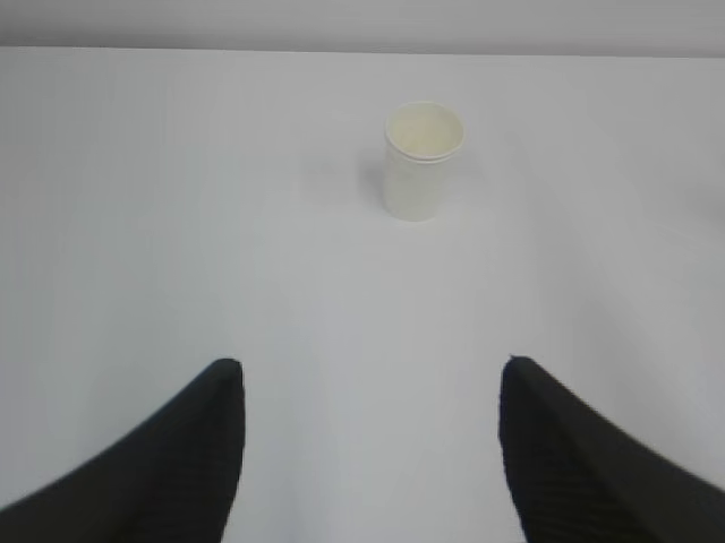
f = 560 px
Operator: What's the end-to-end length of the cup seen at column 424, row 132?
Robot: 4.1 inches
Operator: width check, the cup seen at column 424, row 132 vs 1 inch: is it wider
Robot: Yep
